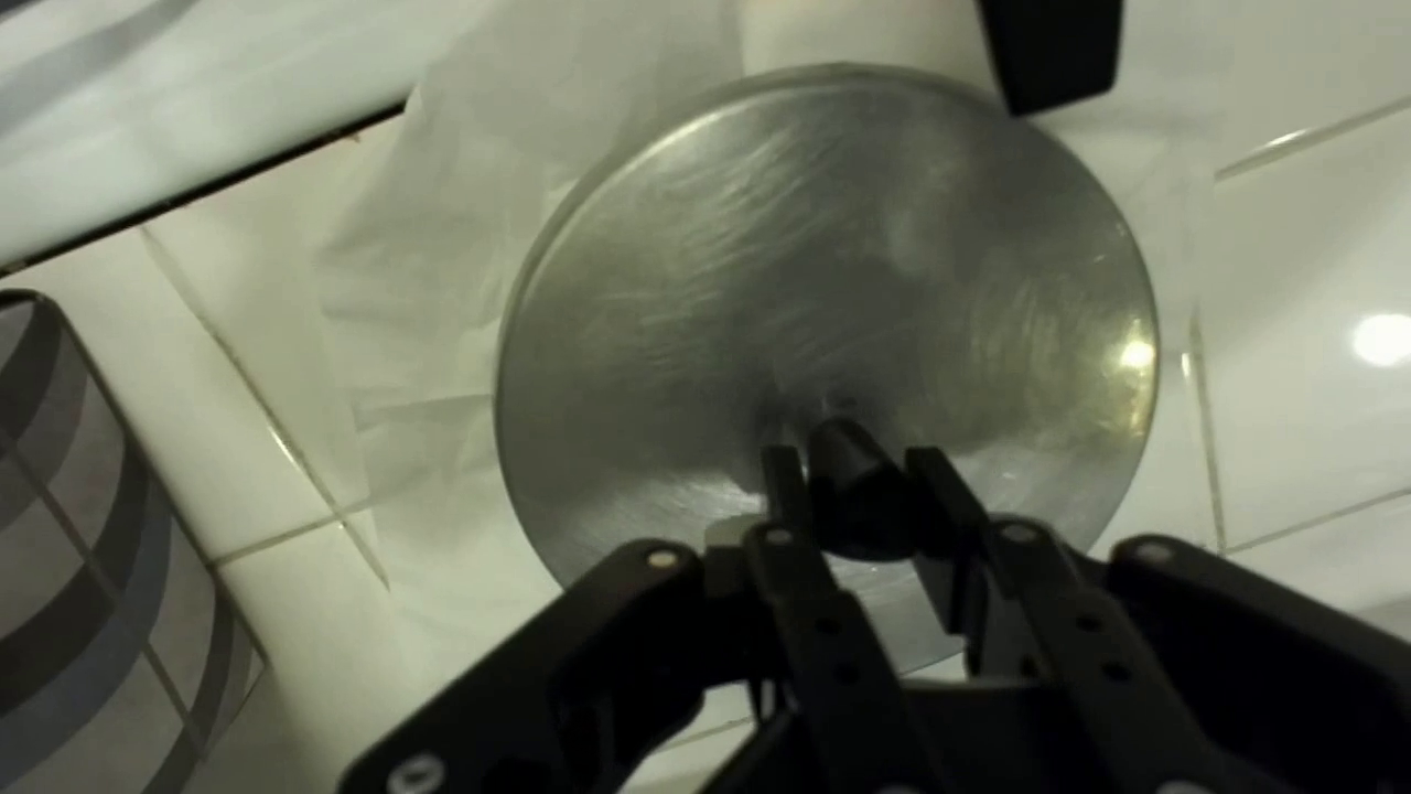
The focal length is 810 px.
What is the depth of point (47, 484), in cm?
16.7
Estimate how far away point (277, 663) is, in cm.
23.1
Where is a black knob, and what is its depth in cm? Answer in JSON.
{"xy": [862, 503], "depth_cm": 15.2}
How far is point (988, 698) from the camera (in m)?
0.094
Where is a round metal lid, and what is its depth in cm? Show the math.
Pixel: (816, 244)
Opposite edges: (503, 337), (1150, 294)
Size in pixels = √((1150 − 503)² + (337 − 294)²) = 648 px
Physical size ≈ 14.0 cm
Depth = focal length × physical size / size in pixels = 810 × 14.0 / 648 = 17.5 cm
